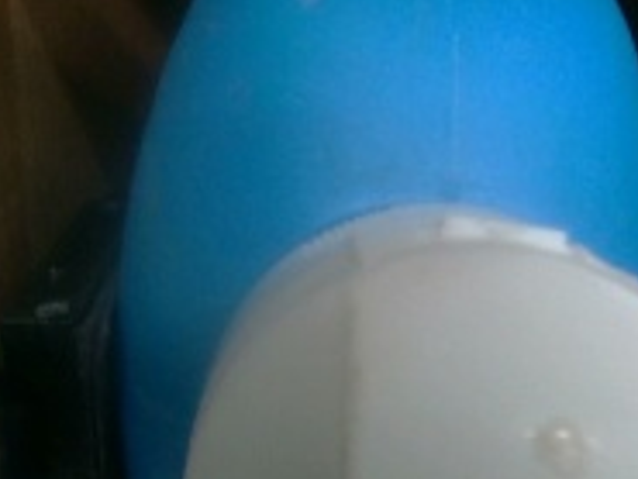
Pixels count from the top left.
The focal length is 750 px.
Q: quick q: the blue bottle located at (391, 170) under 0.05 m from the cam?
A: no
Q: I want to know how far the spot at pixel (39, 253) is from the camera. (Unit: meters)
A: 0.084 m
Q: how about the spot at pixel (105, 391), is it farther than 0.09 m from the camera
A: no
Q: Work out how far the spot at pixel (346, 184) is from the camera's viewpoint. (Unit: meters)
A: 0.062 m
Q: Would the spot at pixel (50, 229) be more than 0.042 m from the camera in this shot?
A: yes
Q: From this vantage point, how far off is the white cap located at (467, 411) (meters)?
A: 0.052 m
